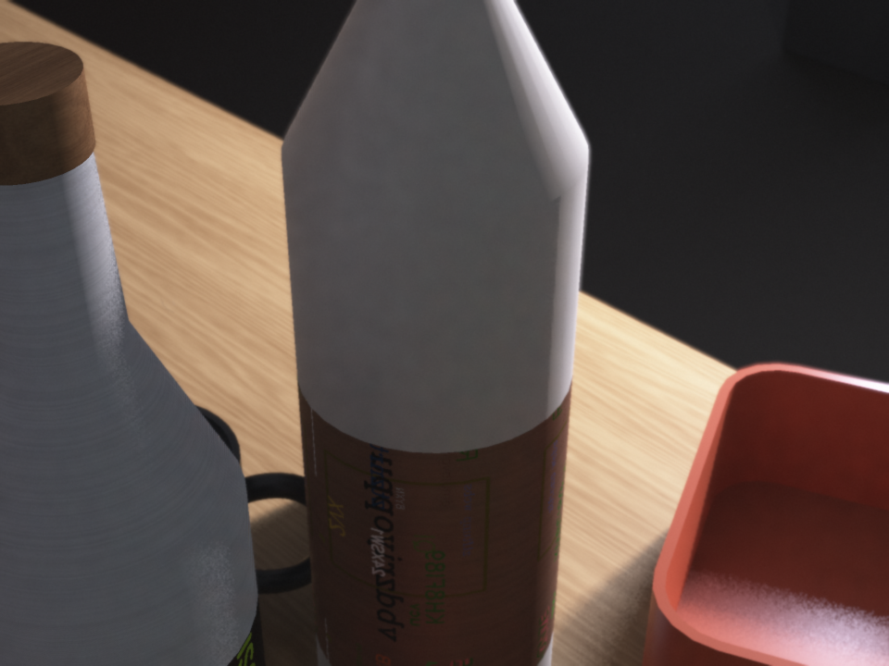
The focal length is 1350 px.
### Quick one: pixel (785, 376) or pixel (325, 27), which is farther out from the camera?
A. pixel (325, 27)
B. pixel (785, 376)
A

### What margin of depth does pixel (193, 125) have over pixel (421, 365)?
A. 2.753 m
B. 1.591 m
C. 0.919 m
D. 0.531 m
D

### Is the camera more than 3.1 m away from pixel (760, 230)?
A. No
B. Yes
A

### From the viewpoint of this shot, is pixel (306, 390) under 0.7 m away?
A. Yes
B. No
A

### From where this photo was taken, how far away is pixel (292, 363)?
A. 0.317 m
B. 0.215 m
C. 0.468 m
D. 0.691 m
D

